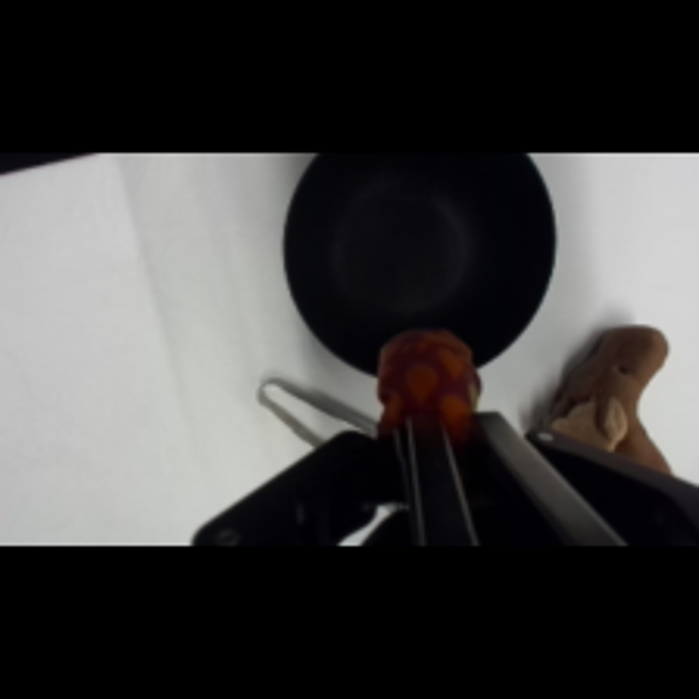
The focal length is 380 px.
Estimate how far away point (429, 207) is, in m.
0.30
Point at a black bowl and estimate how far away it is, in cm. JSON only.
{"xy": [379, 244], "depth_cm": 30.1}
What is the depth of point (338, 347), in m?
0.26
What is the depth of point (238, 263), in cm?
30.6
